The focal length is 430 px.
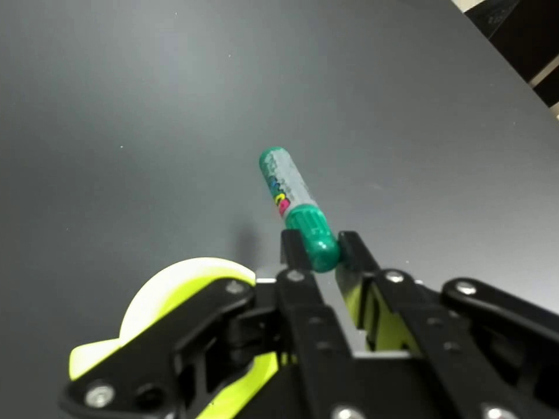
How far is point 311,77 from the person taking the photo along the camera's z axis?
0.394 m

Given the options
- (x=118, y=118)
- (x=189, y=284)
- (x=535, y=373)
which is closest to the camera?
(x=535, y=373)

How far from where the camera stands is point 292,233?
0.536 ft

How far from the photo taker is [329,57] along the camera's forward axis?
0.404 m

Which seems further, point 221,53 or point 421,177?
point 221,53

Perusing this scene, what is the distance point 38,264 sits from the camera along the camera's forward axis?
30.9 centimetres

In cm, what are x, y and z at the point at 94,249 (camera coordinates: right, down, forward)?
(-14.2, 3.1, 31.7)

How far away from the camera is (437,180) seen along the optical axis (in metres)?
0.370

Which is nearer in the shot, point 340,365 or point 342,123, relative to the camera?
point 340,365

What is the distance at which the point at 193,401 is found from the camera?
98 mm

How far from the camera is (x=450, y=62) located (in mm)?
416

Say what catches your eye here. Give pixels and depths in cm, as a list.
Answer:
- marker (293, 190): 20.6 cm

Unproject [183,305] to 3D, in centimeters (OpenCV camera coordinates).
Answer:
(-2.5, 2.5, 11.0)

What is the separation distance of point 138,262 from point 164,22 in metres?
0.232

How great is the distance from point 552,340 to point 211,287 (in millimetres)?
84

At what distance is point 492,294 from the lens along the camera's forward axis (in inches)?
4.85

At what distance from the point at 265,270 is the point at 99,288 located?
125mm

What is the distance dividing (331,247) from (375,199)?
0.668 feet
